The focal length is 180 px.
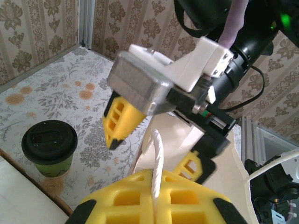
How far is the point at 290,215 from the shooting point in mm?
505

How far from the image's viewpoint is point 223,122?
150 mm

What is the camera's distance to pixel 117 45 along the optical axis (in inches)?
29.31

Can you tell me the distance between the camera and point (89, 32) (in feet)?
2.42

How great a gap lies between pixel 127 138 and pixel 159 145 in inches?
17.13

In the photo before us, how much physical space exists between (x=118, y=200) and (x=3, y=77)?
0.61m

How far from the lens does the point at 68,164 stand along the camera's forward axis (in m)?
0.36

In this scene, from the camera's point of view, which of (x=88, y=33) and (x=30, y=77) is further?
(x=88, y=33)

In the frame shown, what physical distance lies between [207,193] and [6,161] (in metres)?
0.41

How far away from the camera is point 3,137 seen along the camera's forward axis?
16.12 inches

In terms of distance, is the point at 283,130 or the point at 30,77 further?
the point at 283,130

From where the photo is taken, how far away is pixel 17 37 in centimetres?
49.3

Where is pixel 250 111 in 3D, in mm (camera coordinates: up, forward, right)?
(4, 712, 390)

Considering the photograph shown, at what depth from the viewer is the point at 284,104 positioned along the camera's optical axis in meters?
0.64

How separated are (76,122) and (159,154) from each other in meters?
0.46

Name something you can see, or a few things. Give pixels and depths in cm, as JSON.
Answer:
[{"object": "takeout coffee", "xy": [49, 148], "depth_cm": 30.3}, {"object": "pale tabletop", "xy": [56, 89], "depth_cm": 54.4}]

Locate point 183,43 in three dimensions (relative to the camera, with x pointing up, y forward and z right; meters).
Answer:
(0.244, 0.640, 0.112)

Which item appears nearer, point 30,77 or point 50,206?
point 50,206
